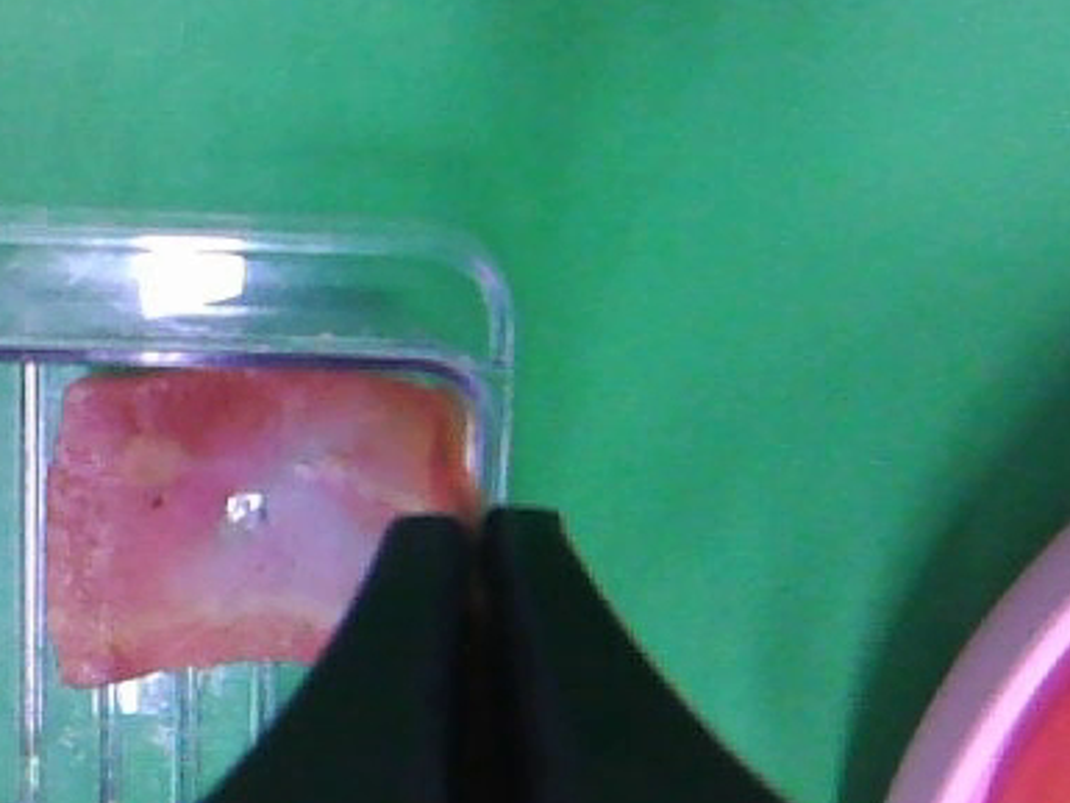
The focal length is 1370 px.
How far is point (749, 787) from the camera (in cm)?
7.6
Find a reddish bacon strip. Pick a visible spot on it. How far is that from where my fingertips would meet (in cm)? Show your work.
Where the fingertips would meet: at (463, 610), depth ≈ 12.1 cm
Reddish bacon strip: at (207, 520), depth ≈ 18.9 cm
Ahead = object depth - fingertip depth = 18.9 - 12.1 = 6.8 cm
Right of the fingertips ≈ -3.5 cm
Down from the fingertips ≈ 0.6 cm
Total distance = √(ahead² + right² + down²) = √(6.8² + (-3.5)² + 0.6²) = 7.7 cm
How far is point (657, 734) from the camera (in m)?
0.082
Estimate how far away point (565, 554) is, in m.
0.107
